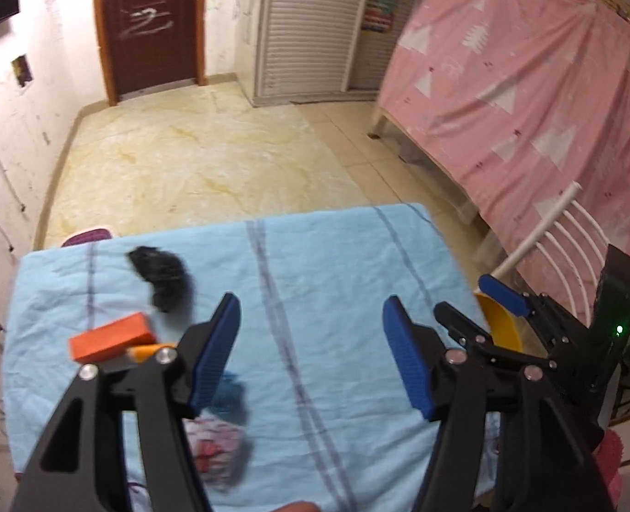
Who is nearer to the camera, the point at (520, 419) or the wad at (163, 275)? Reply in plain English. Of the point at (520, 419) and the wad at (163, 275), the one in front from the camera's view is the point at (520, 419).
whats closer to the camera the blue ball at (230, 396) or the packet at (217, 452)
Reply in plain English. Of the blue ball at (230, 396) and the packet at (217, 452), the camera is closer to the packet.
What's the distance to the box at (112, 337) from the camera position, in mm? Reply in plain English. Seen from the camera, the box at (112, 337) lies at a depth of 199 mm.
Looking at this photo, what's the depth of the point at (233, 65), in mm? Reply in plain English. In this image, the depth of the point at (233, 65) is roughly 2009 mm.
